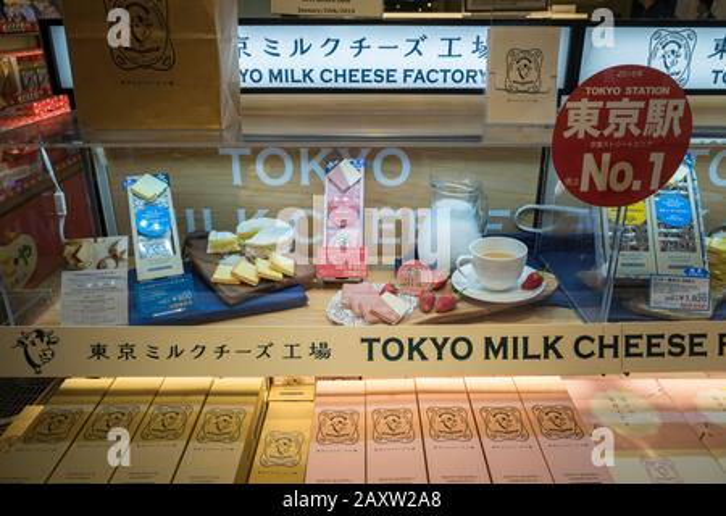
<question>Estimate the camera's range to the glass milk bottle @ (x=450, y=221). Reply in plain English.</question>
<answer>Around 1.49 metres.</answer>
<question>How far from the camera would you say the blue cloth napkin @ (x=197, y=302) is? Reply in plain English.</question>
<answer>The blue cloth napkin @ (x=197, y=302) sits about 1.39 metres away.</answer>
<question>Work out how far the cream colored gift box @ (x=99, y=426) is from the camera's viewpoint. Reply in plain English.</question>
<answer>Estimated at 1.42 metres.</answer>
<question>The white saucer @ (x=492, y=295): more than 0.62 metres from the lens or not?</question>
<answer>Yep.</answer>
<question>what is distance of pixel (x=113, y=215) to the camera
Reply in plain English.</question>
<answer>Roughly 1.55 metres from the viewpoint.</answer>
